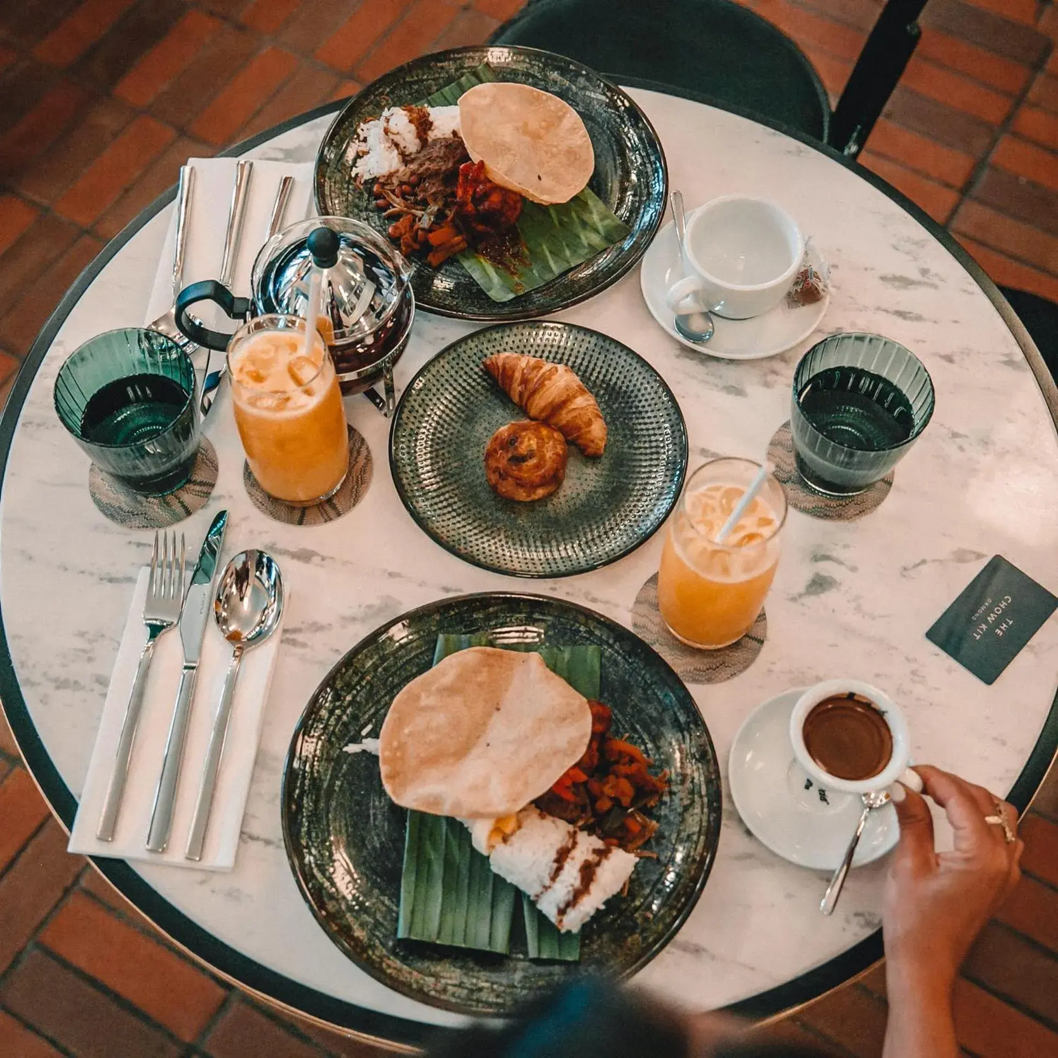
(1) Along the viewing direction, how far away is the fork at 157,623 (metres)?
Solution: 1.090 metres
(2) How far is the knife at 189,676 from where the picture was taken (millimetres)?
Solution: 1074 millimetres
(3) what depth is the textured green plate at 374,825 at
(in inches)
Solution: 40.6 inches
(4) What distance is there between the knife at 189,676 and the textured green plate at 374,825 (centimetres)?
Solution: 15.6 centimetres
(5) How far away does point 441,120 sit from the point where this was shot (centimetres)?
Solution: 126.9 centimetres
